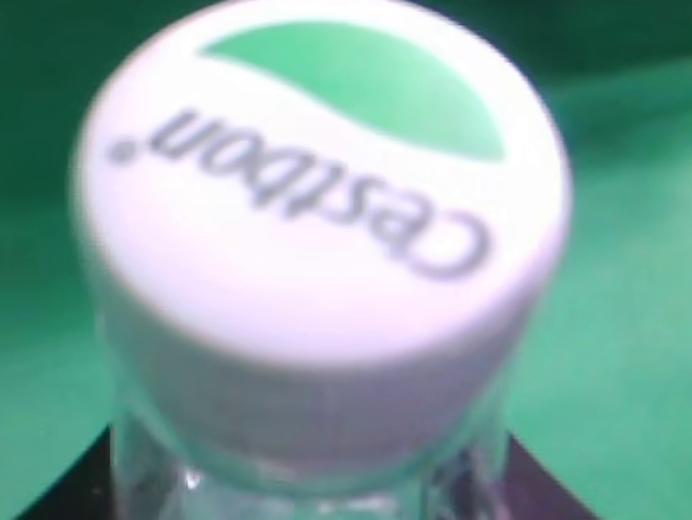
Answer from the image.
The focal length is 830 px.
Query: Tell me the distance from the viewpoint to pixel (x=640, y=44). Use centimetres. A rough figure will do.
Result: 51
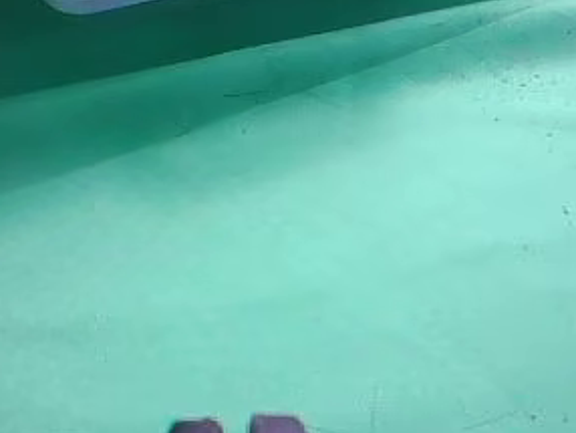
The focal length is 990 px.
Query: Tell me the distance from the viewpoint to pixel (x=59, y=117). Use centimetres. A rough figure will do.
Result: 50
